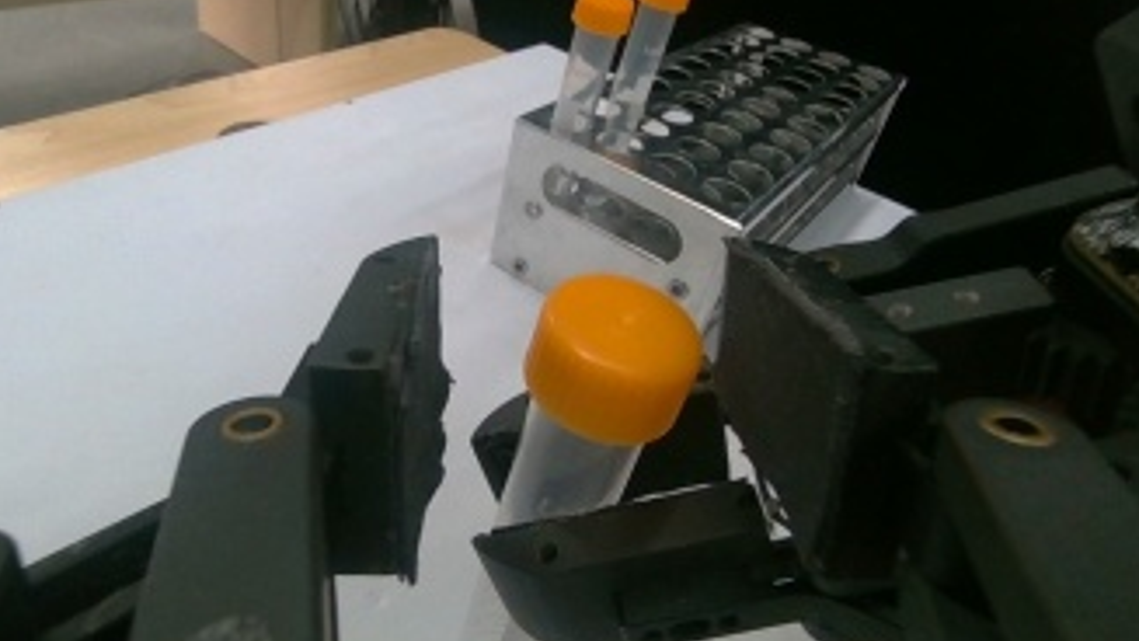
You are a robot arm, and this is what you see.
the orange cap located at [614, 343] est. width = 2.0 cm
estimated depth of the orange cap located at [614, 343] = 9.0 cm
